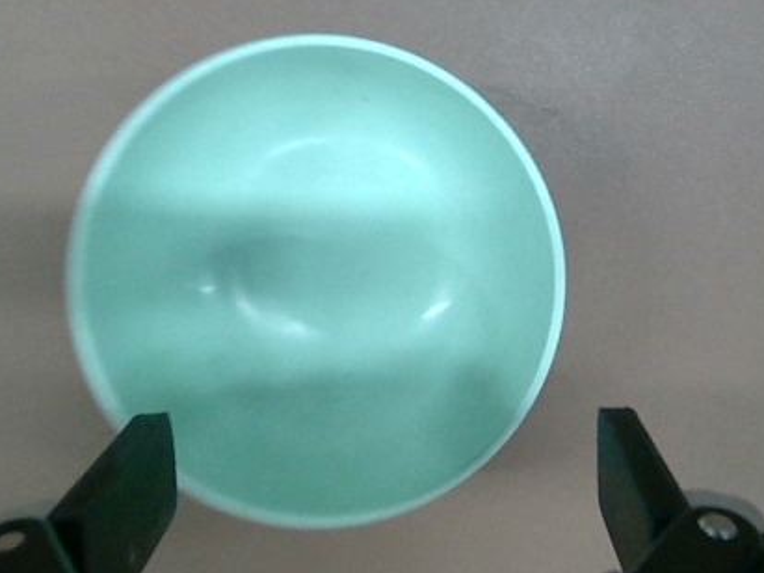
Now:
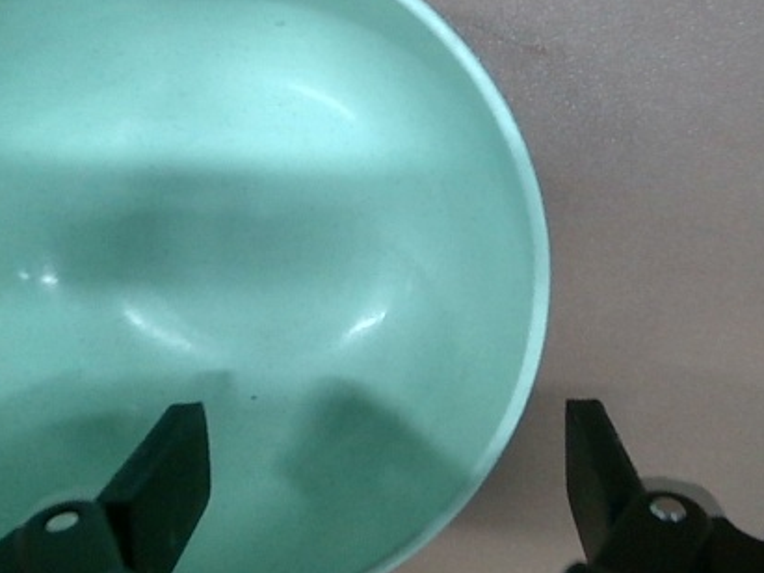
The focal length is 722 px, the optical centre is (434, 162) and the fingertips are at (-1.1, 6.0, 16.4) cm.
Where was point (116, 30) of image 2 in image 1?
[255, 109]
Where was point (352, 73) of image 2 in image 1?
[417, 132]
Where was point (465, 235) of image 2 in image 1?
[503, 249]
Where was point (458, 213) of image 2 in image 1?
[497, 233]
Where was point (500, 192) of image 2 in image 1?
[528, 219]
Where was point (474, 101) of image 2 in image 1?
[510, 156]
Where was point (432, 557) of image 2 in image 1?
[461, 493]
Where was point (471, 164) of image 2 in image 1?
[506, 199]
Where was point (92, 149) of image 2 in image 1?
[230, 193]
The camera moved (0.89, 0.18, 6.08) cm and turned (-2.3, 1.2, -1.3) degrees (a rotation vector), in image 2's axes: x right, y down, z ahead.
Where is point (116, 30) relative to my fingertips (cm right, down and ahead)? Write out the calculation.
In image 1: (255, 109)
Lens distortion: small
Corrected for the turn = (255, 109) rotated by (2.3, -1.2, 1.3) degrees = (240, 75)
Disparity in x = 240 - 116 = 124 px
Pixels from centre = 240 - 434 = -194 px
Depth = (focal length * move right - pixels from centre * move ahead) / disparity = (722 * 0.89 - (-194) * 6.08) / 124 = (642.58 - (-1179.52)) / 124 = 1822.1 / 124 = 14.7 cm
Right of the camera = (x - centre x) * depth / focal length = (116 - 434) * 14.7 / 722 = -6.5 cm
Down from the camera = (y - centre y) * depth / focal length = (30 - 162) * 14.7 / 722 = -2.7 cm
Offset = (right, down, depth) - fingertips = (-6.5, -2.7, 14.7) - (-1.1, 6.0, 16.4) = (-5.4, -8.7, -1.7) cm
Between the fingers? no
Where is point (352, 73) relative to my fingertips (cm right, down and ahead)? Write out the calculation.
In image 1: (417, 132)
Lens distortion: small
Corrected for the turn = (417, 132) rotated by (2.3, -1.2, 1.3) degrees = (403, 102)
Disparity in x = 403 - 352 = 51 px
Pixels from centre = 403 - 434 = -31 px
Depth = (focal length * move right - pixels from centre * move ahead) / disparity = (722 * 0.89 - (-31) * 6.08) / 51 = (642.58 - (-188.48)) / 51 = 831.06 / 51 = 16.3 cm
Right of the camera = (x - centre x) * depth / focal length = (352 - 434) * 16.3 / 722 = -1.9 cm
Down from the camera = (y - centre y) * depth / focal length = (73 - 162) * 16.3 / 722 = -2.0 cm
Offset = (right, down, depth) - fingertips = (-1.9, -2.0, 16.3) - (-1.1, 6.0, 16.4) = (-0.8, -8.0, -0.1) cm
Between the fingers? no
